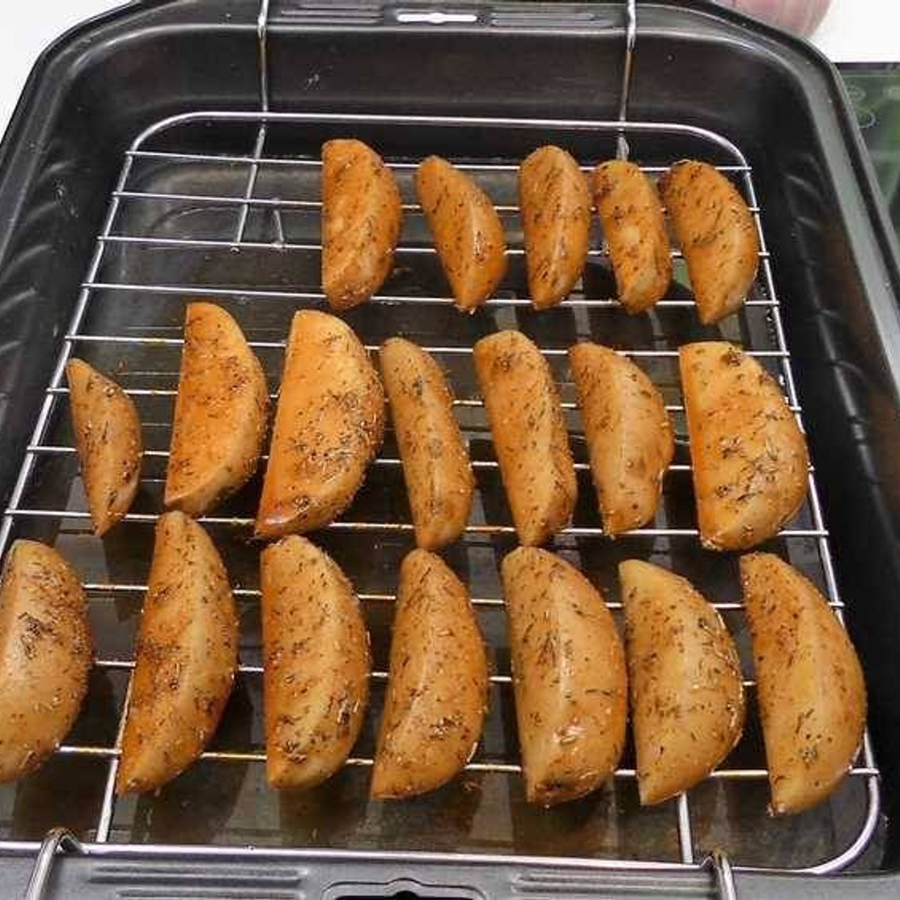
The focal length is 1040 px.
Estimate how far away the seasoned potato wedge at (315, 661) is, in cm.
29.7
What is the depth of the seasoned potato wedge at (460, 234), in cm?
41.7
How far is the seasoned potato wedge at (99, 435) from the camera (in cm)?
35.5
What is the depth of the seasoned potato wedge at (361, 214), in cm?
42.1
